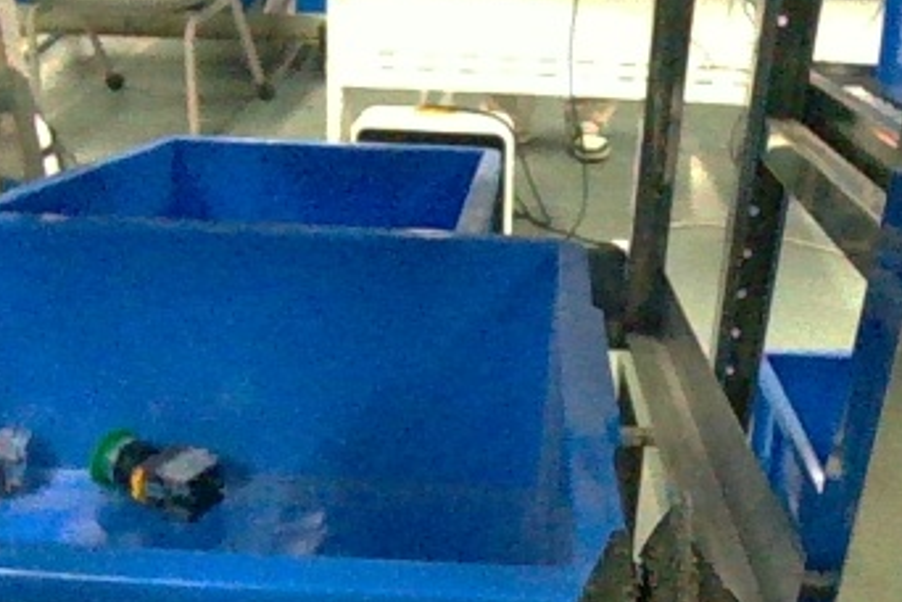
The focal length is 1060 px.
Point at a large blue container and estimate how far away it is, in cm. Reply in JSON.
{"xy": [193, 180], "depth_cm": 110.9}
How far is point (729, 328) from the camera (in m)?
1.121
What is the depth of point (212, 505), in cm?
65.0
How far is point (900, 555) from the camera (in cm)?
36.4
